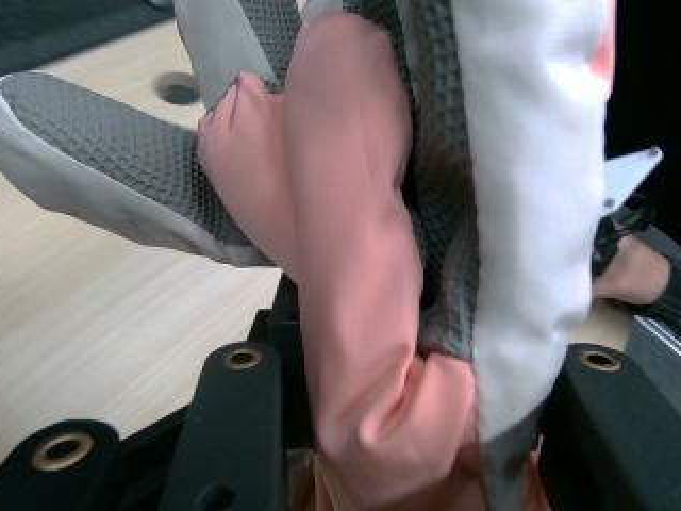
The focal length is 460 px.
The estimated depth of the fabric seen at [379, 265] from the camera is 67 mm.
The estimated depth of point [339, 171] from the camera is 68 mm.
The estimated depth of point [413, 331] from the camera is 70 mm.
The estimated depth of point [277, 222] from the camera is 77 mm.
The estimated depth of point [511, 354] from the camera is 67 mm.
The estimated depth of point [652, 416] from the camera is 60 mm.
